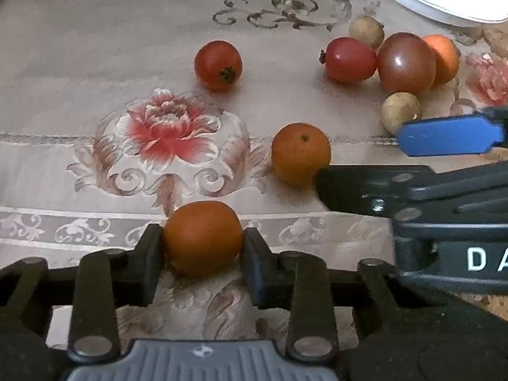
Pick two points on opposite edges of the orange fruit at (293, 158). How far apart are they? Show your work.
True span ≈ 3.1 cm
Endpoints: (278, 177), (319, 130)
Span in pixels = sqrt((319 - 278)^2 + (177 - 130)^2) = 62 px
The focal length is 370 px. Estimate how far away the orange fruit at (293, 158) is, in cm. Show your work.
Depth = focal length * true span / span in pixels = 370 * 3.1 / 62 = 18.5 cm
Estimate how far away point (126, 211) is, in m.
0.178
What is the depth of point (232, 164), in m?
0.195
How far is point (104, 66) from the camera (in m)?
0.235
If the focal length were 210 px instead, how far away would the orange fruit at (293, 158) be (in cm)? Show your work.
Depth = focal length * true span / span in pixels = 210 * 3.1 / 62 = 10.5 cm
